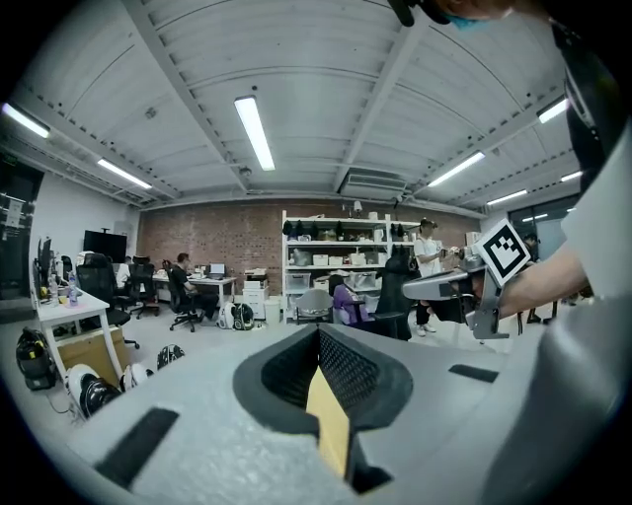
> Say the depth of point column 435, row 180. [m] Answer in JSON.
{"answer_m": 2.21}
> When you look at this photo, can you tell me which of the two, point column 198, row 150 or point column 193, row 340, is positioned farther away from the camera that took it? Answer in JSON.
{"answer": "point column 198, row 150"}
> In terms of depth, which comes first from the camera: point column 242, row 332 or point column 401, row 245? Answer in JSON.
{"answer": "point column 242, row 332"}
